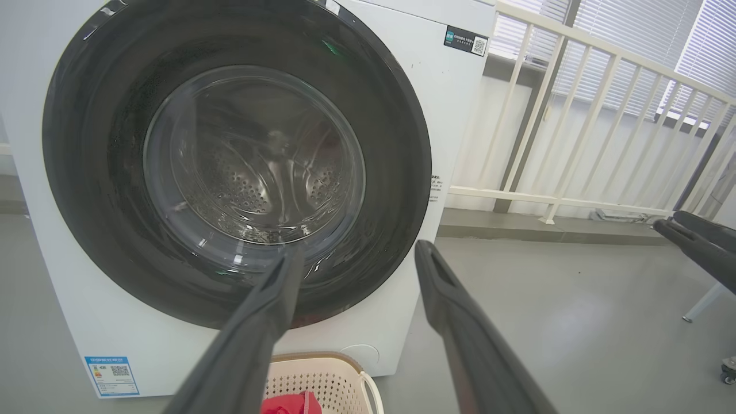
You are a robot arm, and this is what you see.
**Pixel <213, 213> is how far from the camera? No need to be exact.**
approximately 18 inches

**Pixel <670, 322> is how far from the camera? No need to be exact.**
approximately 40 inches

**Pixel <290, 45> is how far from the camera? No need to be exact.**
approximately 12 inches

